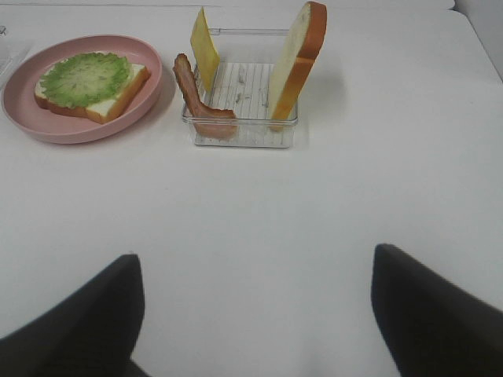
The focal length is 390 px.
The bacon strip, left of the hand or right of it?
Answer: Left.
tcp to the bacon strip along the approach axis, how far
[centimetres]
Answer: 34.1 centimeters.
